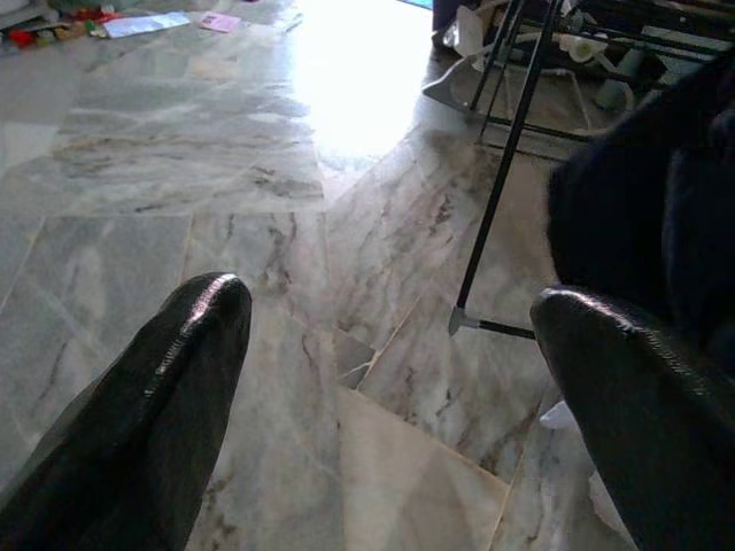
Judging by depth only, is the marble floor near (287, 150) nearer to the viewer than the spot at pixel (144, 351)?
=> No
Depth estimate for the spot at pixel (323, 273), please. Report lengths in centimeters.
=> 101.7 cm or so.
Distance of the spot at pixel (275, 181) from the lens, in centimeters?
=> About 118.5 cm.
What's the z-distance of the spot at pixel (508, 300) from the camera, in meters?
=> 1.044 m from the camera.
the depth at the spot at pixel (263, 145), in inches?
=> About 50.0 in from the camera.
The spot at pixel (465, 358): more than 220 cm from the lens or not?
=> No
